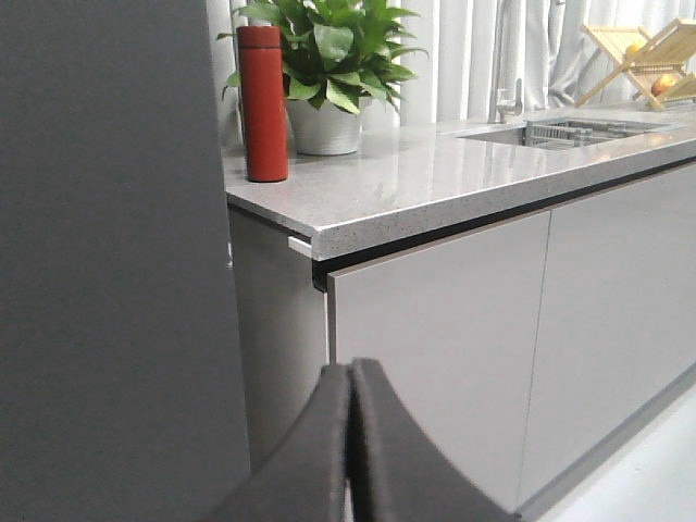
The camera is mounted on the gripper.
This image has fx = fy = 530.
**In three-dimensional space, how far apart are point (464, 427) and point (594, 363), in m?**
Close to 0.437 m.

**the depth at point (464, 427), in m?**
Around 0.944 m.

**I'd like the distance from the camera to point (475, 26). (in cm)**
Around 163.0 cm.

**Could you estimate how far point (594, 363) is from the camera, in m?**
The depth is 1.206 m.

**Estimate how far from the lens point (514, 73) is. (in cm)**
Roughly 168.7 cm.

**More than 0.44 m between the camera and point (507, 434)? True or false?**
True

